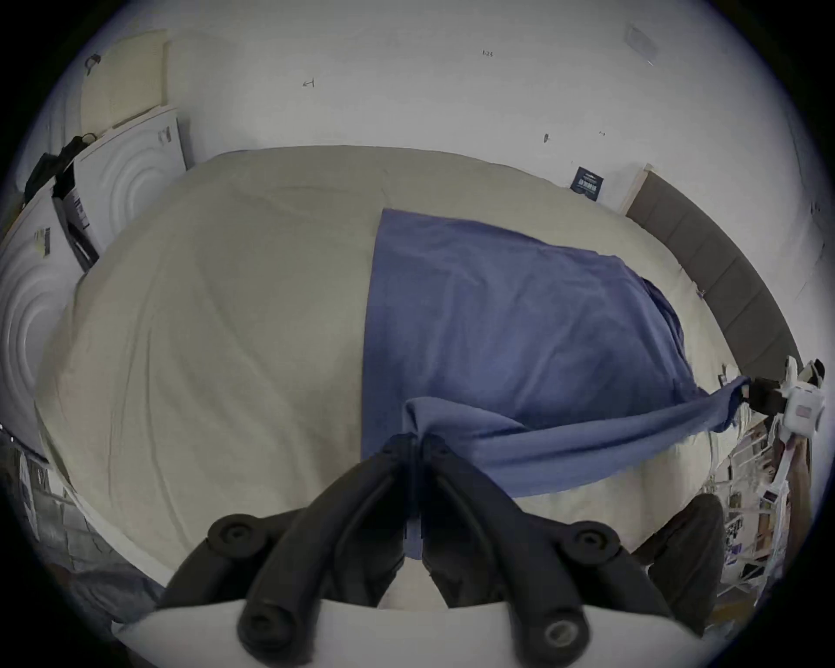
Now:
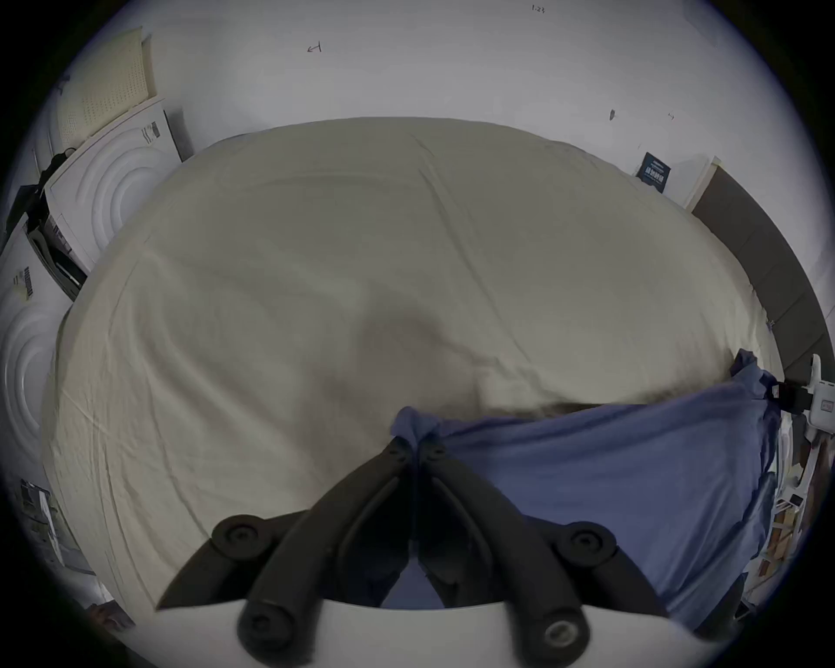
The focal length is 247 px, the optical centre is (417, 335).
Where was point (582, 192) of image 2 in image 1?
[495, 197]
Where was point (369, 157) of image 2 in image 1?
[349, 177]
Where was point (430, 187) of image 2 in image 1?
[386, 195]
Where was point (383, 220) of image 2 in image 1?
[358, 210]
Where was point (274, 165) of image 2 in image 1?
[282, 177]
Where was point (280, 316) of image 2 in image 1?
[305, 246]
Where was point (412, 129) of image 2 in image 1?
[379, 158]
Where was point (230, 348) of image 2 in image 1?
[276, 259]
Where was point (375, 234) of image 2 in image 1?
[354, 216]
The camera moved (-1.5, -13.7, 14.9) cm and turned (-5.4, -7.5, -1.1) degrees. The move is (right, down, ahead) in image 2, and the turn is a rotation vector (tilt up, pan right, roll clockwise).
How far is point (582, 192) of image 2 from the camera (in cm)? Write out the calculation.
In image 1: (495, 197)
Lens distortion: too large to triangulate
Depth ≈ 30.1 cm
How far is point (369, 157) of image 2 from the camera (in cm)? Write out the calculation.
In image 1: (349, 177)
Lens distortion: too large to triangulate
Depth ≈ 29.5 cm
